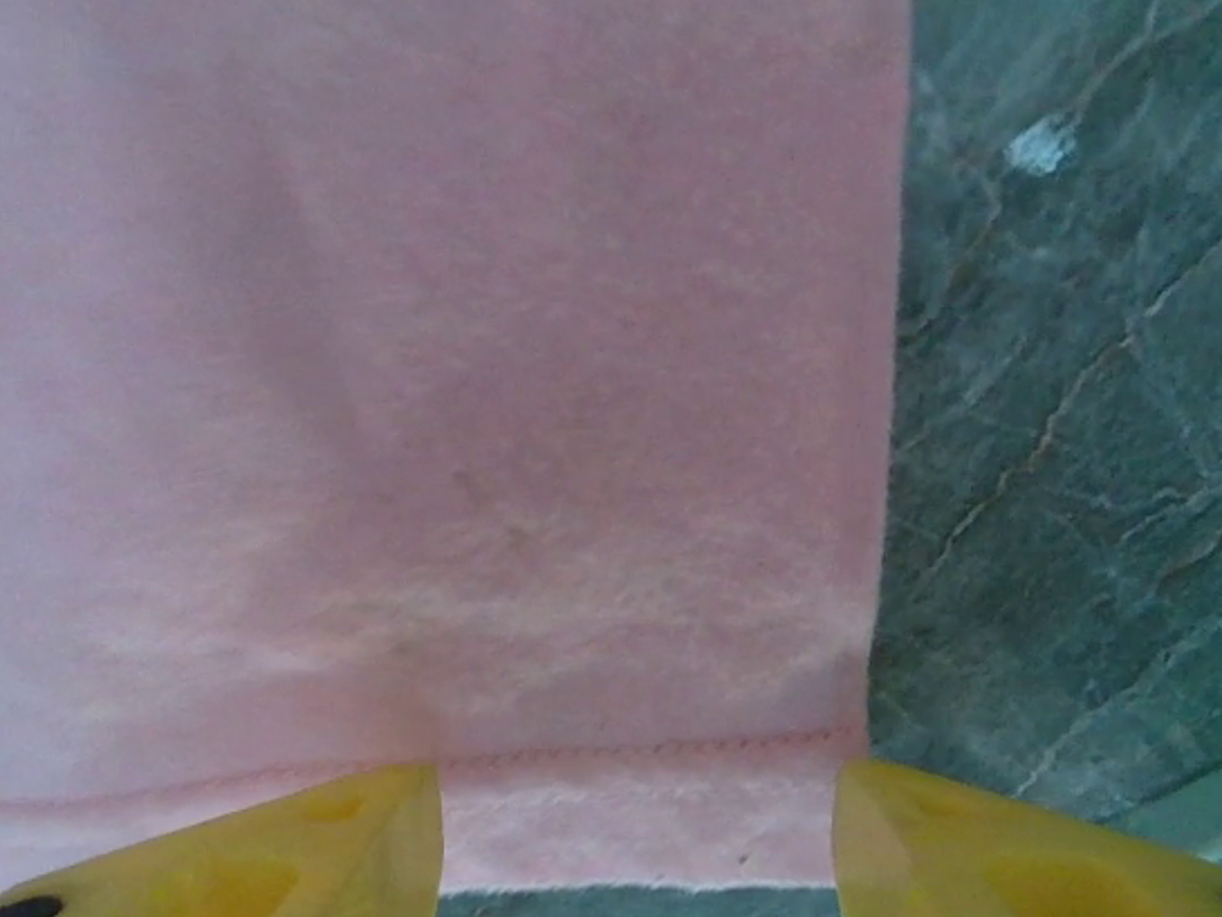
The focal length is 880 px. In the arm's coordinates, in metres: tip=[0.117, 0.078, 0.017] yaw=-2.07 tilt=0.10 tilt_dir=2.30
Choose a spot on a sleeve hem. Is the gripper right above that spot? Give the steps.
Sleeve hem: pixel (649, 806)
Spot straight below the gripper: (638, 744)
Gap right in the image ≈ 0.002 m
Gap up in the image ≈ -0.010 m
Image right, in the arm's axes = (cos(yaw), sin(yaw)) = (cos(-2.07), sin(-2.07)) = (-0.479, -0.878)
Image up, in the arm's axes = (-sin(yaw), cos(yaw)) = (0.878, -0.479)
Move = gap right × image right + gap up × image up = 0.002 × (-0.479, -0.878) + (-0.010) × (0.878, -0.479) = (-0.010, 0.003) m
Target = tip + move = (0.117, 0.078) + (-0.010, 0.003) = (0.107, 0.081) m
Distance to move = √((-0.010)² + 0.003²) = 0.010 m
Lined up (within 0.02 m)? 0.010 < 0.02, so yes
